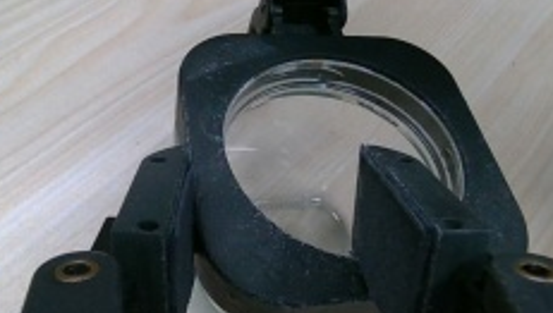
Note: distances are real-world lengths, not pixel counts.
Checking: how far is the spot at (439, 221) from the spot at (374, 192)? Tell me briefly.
About 18 mm, straight-line.

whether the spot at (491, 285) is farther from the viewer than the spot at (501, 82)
No.

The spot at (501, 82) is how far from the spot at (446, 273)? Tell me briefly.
232 mm or so.

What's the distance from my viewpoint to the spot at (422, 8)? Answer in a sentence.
It's 307 mm away.

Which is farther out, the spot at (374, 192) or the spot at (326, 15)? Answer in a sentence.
The farther one is the spot at (326, 15).

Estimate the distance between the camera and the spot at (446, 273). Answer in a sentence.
I'd estimate 77 mm.

